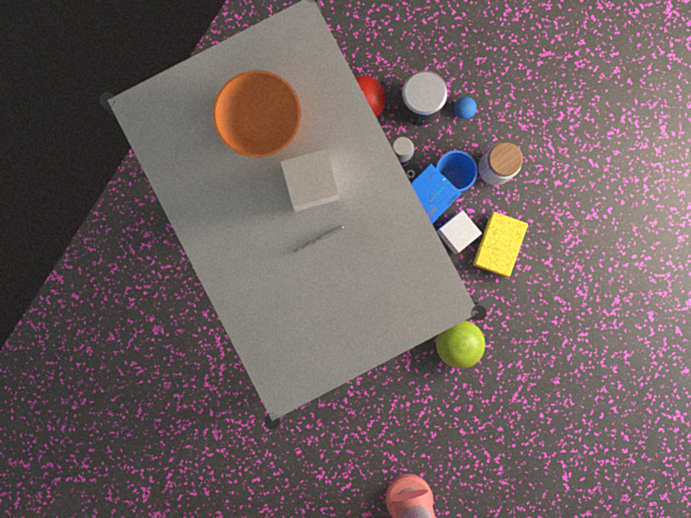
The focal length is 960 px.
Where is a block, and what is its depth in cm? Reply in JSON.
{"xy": [459, 232], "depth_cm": 163.2}
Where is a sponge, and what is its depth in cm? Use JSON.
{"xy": [500, 244], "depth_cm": 164.7}
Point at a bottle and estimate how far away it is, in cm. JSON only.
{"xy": [402, 149], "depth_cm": 159.3}
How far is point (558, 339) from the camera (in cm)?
167.5
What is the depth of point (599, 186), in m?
1.688
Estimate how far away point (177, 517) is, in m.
1.660
